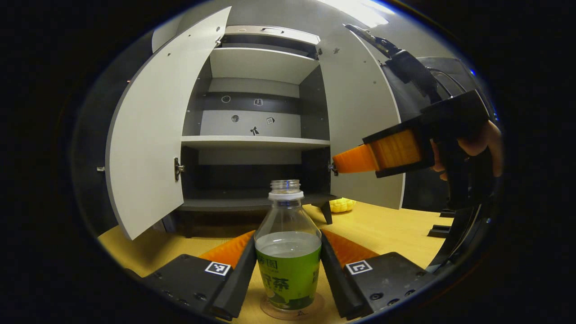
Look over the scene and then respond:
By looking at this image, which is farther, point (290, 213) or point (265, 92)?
point (265, 92)

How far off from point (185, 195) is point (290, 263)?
43.6 cm

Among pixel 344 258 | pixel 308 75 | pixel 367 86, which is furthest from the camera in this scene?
pixel 308 75

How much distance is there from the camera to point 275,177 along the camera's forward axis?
0.672 meters

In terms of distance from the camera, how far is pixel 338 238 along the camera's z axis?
11.3 centimetres

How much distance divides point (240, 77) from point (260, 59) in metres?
0.195

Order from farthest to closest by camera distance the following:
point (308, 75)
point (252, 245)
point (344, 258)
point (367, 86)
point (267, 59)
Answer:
point (308, 75) → point (267, 59) → point (367, 86) → point (252, 245) → point (344, 258)

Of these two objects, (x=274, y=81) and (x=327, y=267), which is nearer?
(x=327, y=267)

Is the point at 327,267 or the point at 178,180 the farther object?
the point at 178,180

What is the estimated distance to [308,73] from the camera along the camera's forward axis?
0.612 meters

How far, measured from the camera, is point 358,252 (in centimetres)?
8.3

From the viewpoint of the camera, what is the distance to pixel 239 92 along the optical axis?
24.53 inches

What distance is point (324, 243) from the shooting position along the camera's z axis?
4.33 inches

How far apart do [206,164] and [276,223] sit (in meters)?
0.591

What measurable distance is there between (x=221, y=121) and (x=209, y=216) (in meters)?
0.497

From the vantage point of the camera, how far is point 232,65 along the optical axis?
0.493m

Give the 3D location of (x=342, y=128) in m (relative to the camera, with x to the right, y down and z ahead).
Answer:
(0.170, -0.126, 0.414)

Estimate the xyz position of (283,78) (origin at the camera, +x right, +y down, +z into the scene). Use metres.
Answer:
(-0.023, -0.542, 0.668)

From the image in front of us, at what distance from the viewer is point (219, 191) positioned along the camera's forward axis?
52.4cm

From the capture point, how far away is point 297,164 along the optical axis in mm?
696

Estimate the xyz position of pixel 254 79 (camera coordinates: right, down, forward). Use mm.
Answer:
(-180, -529, 647)

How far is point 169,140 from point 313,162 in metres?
0.513

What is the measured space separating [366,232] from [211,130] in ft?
2.624
